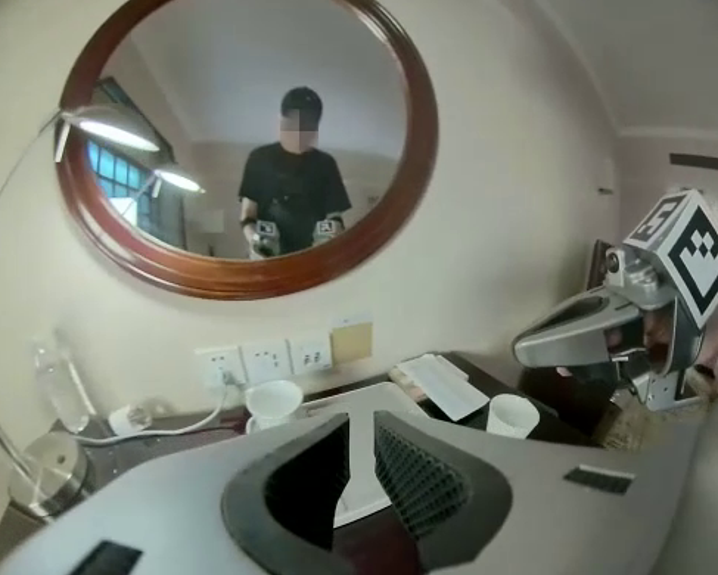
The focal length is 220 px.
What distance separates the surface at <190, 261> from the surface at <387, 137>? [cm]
45.5
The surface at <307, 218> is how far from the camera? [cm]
40.1
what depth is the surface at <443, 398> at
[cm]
42.8
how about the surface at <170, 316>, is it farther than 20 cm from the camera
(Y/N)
Y.
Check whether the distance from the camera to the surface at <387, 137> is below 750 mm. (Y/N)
Y.
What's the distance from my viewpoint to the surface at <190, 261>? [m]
0.323
